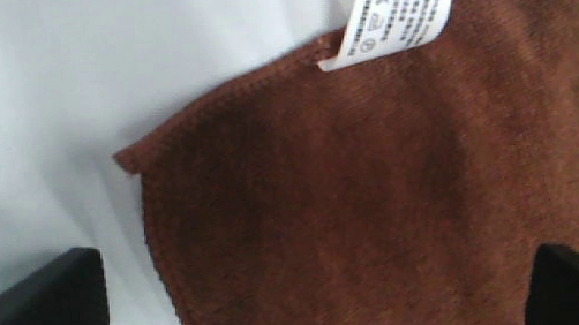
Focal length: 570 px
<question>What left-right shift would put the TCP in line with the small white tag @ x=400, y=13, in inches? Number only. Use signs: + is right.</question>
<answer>+0.8</answer>
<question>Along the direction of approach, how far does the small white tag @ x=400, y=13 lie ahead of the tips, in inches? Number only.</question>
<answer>1.1</answer>
